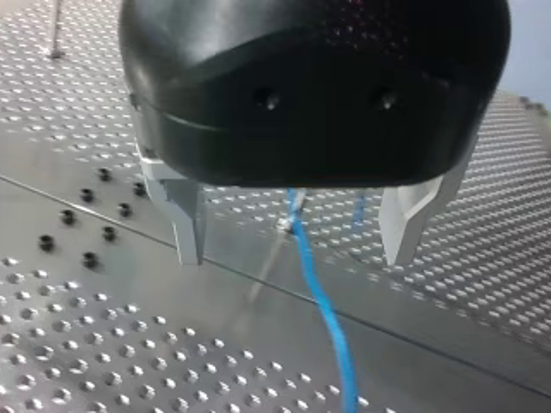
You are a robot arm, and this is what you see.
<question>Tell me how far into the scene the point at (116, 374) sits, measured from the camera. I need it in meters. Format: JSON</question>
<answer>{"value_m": 0.295}</answer>
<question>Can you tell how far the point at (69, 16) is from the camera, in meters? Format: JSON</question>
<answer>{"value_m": 0.616}</answer>
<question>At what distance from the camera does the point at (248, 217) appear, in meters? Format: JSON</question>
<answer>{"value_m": 0.449}</answer>
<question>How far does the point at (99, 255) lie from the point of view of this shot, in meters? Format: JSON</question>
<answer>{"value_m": 0.358}</answer>
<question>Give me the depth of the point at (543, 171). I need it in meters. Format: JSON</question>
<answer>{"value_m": 0.759}</answer>
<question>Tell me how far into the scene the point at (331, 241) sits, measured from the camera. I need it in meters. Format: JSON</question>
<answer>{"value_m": 0.462}</answer>
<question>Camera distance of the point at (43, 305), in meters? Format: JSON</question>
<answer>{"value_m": 0.313}</answer>
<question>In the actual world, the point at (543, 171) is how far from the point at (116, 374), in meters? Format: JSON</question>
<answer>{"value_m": 0.675}</answer>
